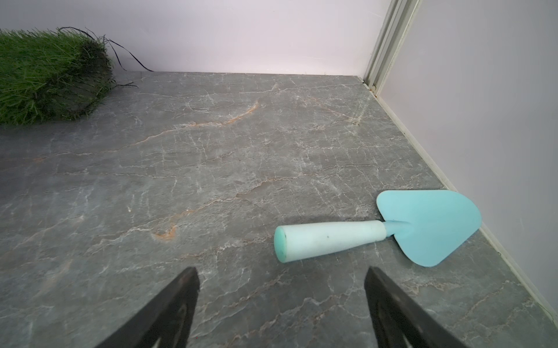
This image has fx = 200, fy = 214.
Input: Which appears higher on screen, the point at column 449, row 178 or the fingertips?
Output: the point at column 449, row 178
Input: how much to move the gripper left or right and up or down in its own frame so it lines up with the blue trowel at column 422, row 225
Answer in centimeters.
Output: 13.6 to the right, then 4.2 down
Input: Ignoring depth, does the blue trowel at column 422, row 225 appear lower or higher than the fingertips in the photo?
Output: higher
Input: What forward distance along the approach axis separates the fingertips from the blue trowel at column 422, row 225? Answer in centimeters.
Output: 8.5
